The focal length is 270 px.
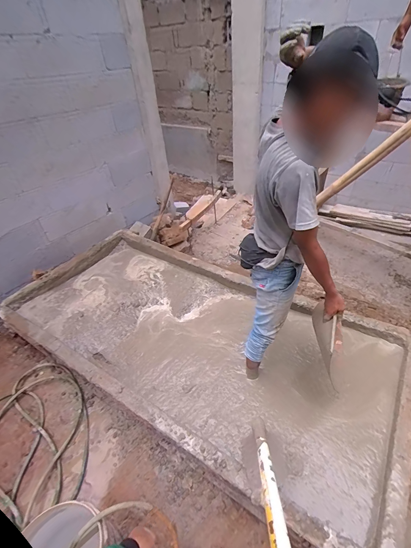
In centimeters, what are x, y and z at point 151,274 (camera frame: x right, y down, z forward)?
(-46.0, 1.1, 234.3)

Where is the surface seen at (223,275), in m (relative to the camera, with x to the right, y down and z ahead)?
(0.146, 0.019, 2.096)

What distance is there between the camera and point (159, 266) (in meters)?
2.42

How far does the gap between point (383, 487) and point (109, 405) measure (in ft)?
4.61

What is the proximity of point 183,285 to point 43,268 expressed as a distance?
1.19m

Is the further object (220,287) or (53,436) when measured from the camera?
(220,287)

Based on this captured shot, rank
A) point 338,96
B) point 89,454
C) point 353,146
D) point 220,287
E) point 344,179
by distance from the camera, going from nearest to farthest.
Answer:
point 338,96
point 353,146
point 89,454
point 344,179
point 220,287

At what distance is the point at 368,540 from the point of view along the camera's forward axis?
0.89 metres

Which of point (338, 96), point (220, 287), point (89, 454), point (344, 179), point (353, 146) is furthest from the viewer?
point (220, 287)

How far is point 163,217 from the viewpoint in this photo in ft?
9.03

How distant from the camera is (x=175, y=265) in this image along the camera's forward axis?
7.843ft

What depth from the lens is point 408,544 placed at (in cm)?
95.6

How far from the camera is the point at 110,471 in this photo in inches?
50.91

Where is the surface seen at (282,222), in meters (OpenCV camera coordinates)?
(0.282, -0.183, 0.965)

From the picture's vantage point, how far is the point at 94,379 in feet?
4.76

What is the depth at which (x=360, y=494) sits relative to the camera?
99.6 centimetres

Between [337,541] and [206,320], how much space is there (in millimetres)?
1321

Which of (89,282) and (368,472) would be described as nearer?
(368,472)

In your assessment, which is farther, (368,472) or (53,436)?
(53,436)

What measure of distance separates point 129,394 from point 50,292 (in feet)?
4.13

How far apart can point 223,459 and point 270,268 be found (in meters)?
0.83

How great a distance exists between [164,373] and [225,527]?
0.81 meters

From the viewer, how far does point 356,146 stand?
1048 millimetres
